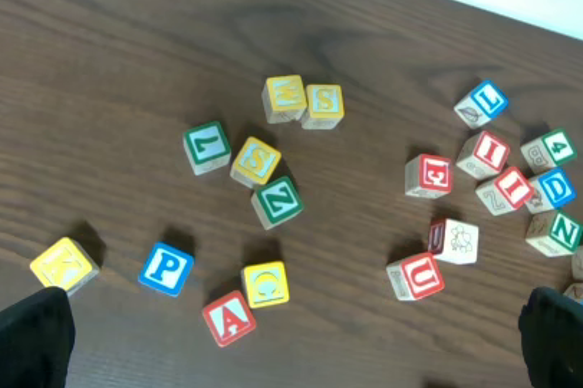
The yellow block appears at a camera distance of 34.2 centimetres.
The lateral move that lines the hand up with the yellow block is 2.1 centimetres to the left.
